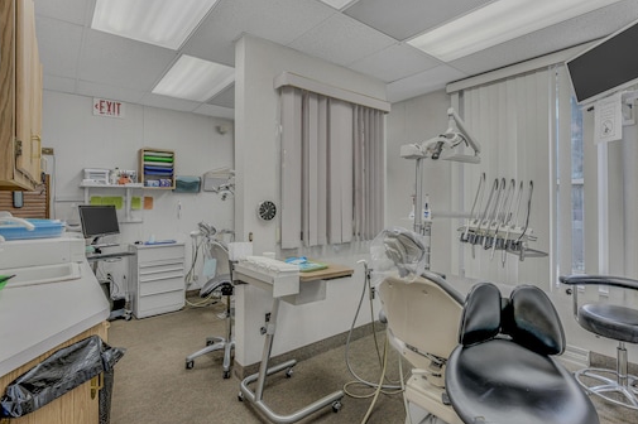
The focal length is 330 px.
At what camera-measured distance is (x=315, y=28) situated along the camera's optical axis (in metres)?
2.61

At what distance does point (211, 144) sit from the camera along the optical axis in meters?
5.18

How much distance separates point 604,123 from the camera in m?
2.39

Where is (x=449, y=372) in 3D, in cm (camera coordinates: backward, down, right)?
(-110, 54, 44)

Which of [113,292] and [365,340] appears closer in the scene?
[365,340]

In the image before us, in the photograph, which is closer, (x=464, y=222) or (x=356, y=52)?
(x=356, y=52)

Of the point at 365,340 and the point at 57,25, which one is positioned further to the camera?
the point at 365,340

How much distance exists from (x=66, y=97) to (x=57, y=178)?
99cm

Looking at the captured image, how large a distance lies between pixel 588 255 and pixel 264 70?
3105 mm

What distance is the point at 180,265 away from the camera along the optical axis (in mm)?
4304

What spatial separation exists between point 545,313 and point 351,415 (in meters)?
1.45

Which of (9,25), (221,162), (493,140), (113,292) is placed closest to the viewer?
(9,25)

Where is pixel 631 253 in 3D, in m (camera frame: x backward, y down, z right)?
(-2.54, 0.32, 2.43)

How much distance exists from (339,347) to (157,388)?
1.58 m

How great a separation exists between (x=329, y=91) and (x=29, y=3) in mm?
2000

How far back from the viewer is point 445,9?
2.35 m

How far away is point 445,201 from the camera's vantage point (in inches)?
150

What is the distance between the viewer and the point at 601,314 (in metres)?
2.14

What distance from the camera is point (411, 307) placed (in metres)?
1.65

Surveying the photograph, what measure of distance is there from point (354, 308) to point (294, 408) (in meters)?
1.35

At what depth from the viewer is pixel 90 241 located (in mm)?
4147

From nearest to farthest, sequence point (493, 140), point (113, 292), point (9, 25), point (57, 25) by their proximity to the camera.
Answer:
point (9, 25), point (57, 25), point (493, 140), point (113, 292)

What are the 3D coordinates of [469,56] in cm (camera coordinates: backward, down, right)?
(-308, -145, 140)
